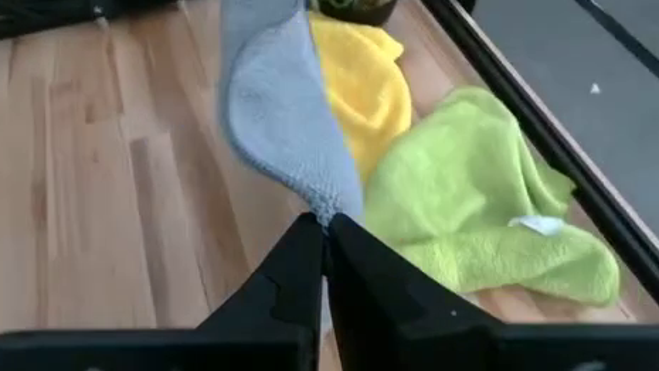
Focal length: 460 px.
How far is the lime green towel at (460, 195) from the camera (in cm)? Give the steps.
Actual size ≈ 18.2 cm
Edge pixels: (406, 133), (545, 292)
Size in pixels = √((545 - 406)² + (292 - 133)²) = 211 px
Distance = focal length × actual size / size in pixels = 460 × 18.2 / 211 = 39.7 cm
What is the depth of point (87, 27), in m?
0.60
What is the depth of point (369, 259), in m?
0.08
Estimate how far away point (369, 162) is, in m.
0.46
